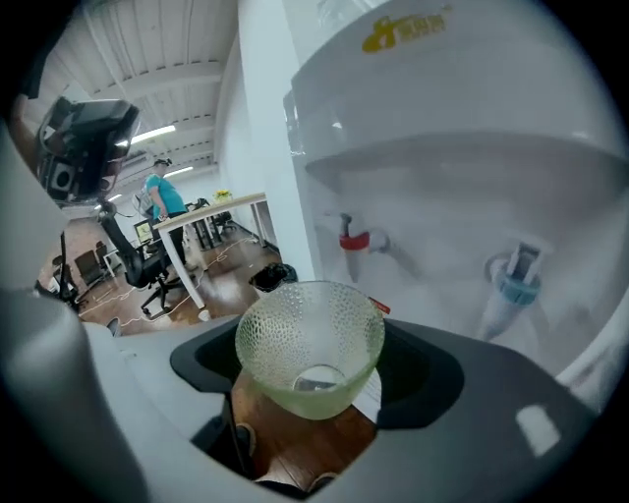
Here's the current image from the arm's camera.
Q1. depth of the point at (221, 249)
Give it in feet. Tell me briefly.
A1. About 7.9 ft from the camera.

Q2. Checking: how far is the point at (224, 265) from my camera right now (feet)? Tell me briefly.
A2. About 5.8 ft from the camera.

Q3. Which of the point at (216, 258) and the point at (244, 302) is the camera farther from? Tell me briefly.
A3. That's the point at (216, 258).

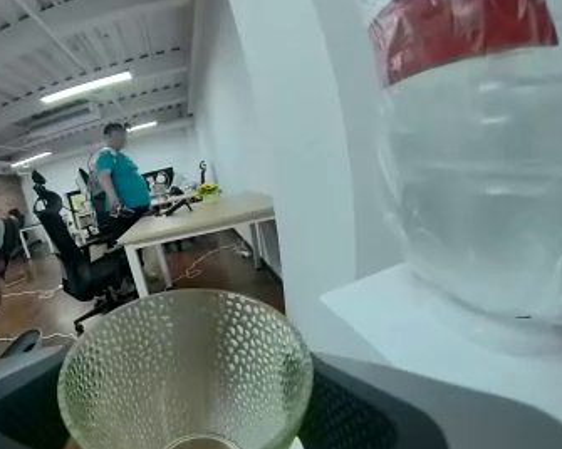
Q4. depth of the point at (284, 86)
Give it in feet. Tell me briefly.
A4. About 2.4 ft from the camera.

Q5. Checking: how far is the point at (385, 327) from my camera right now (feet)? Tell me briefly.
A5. About 0.7 ft from the camera.

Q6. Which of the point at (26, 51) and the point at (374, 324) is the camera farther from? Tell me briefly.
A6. That's the point at (26, 51).

